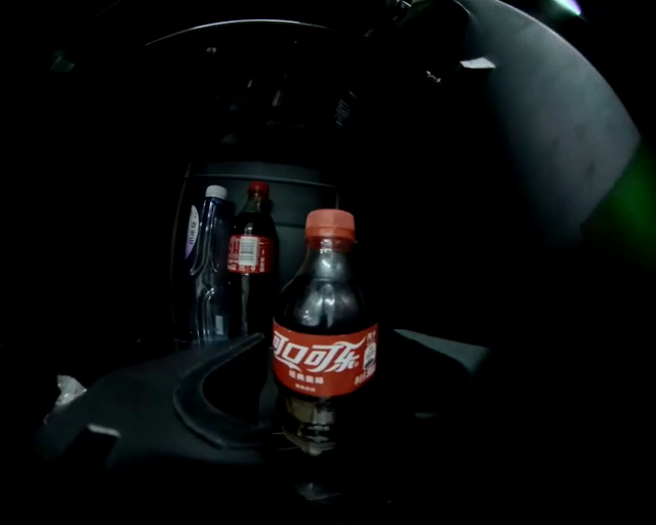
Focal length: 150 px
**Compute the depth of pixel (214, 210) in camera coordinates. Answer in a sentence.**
Pixel (214, 210) has a depth from the camera of 17.6 cm.

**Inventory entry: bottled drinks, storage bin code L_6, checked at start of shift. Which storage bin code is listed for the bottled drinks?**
The bottled drinks are listed under storage bin code L_6.

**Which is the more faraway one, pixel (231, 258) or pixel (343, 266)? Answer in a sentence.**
Of pixel (231, 258) and pixel (343, 266), the more remote from the camera is pixel (231, 258).

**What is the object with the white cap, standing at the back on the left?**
A clear plastic bottle

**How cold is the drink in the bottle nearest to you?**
I can't tell its temperature from here.

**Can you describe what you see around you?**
I'm looking into a very dark space where a bottle of cola with a red label and red cap stands in front. Behind it, to the left, are another dark bottle with a red cap and a clear bottle with a white cap. There is a dark curved surface around them and a patch of green at the right edge.

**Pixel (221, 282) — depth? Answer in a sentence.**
The distance from the camera to pixel (221, 282) is 17.5 cm.

